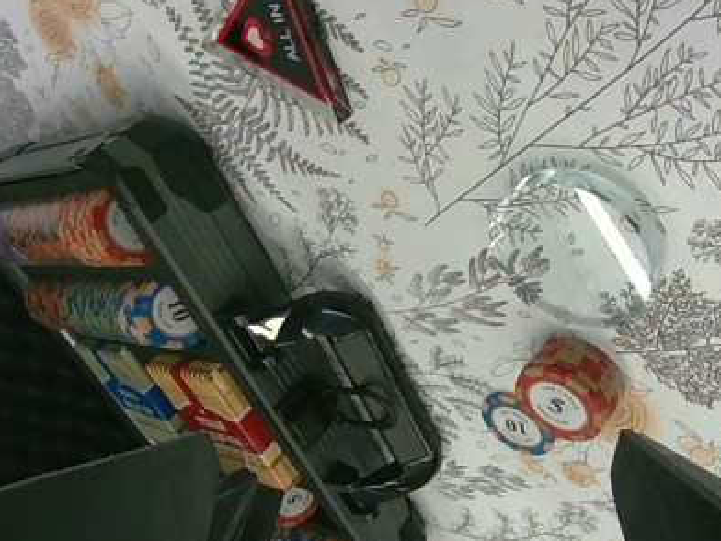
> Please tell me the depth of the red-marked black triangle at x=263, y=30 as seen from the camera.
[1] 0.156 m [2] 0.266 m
2
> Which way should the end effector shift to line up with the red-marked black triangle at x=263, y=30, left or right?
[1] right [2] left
2
